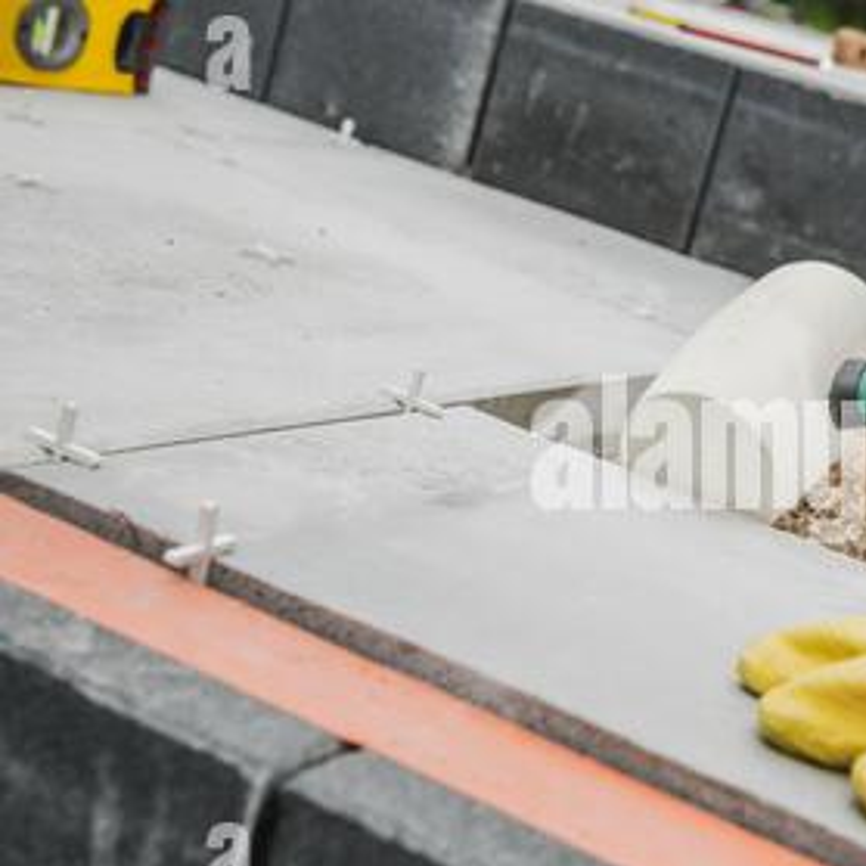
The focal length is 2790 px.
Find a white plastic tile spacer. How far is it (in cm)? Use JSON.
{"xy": [203, 547], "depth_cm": 129.1}
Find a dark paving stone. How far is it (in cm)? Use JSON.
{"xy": [433, 861], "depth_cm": 109.1}
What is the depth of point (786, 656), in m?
1.308
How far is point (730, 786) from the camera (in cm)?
119.4
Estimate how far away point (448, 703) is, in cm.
123.7
